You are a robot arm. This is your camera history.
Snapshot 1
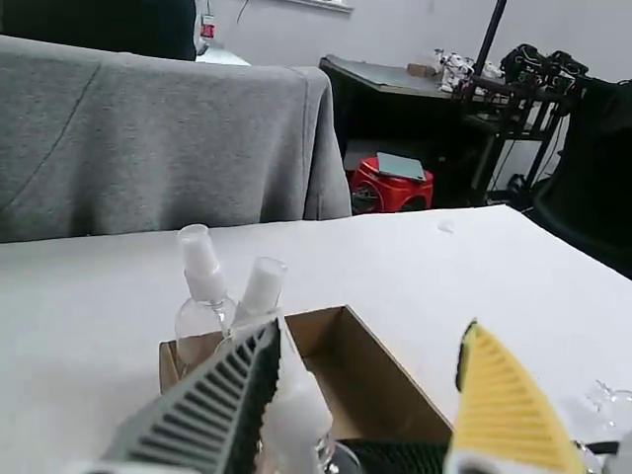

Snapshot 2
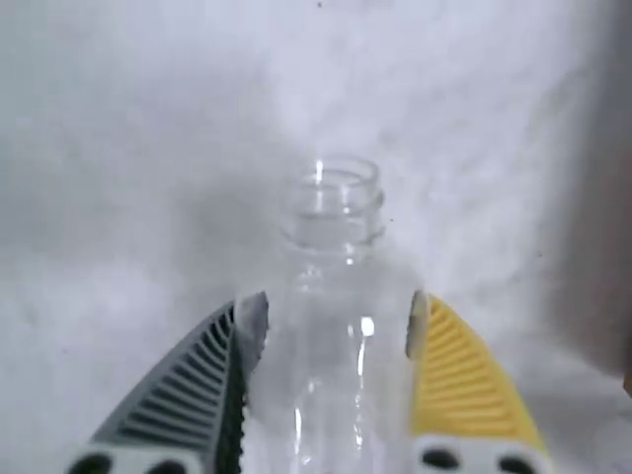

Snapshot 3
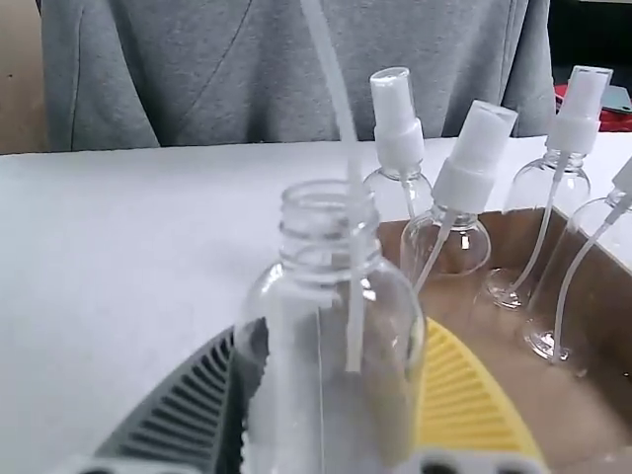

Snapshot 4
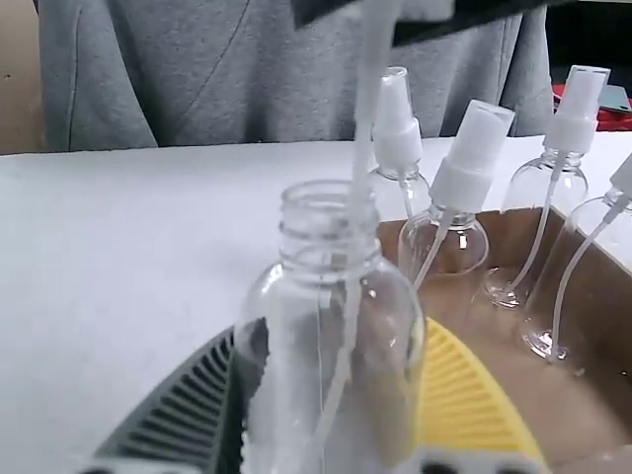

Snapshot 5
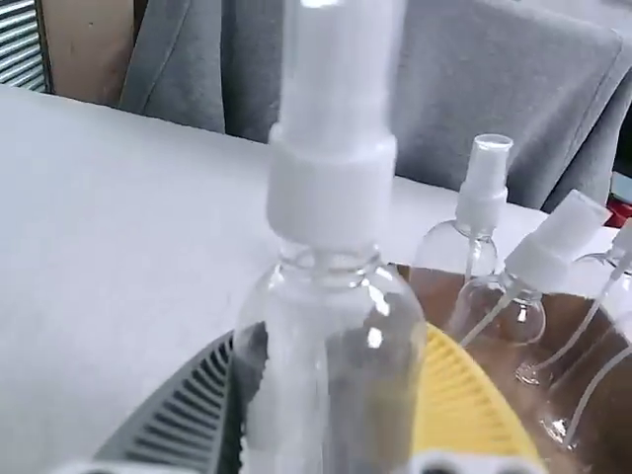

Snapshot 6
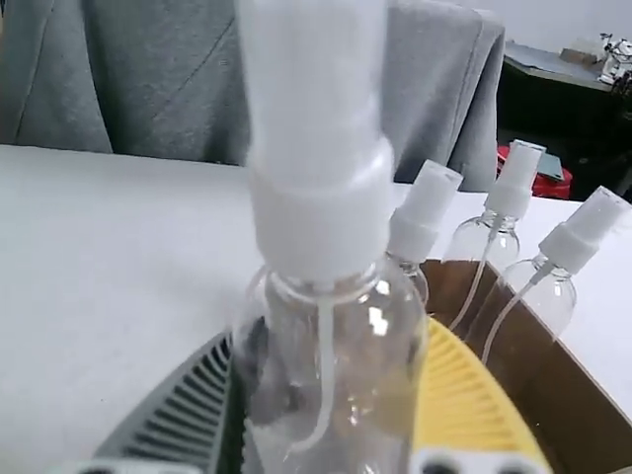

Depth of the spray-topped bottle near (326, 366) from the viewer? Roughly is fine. 8 centimeters.
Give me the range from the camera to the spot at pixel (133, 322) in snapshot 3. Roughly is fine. 26 centimeters.
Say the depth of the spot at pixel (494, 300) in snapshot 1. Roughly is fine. 46 centimeters.
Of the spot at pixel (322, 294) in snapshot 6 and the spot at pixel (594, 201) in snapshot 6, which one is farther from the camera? The spot at pixel (594, 201) in snapshot 6.
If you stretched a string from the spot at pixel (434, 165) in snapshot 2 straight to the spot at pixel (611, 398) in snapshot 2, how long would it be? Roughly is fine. 10 centimeters.
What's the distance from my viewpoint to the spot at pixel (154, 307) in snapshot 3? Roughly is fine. 27 centimeters.
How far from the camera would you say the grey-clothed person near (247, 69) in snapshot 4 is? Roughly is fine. 46 centimeters.
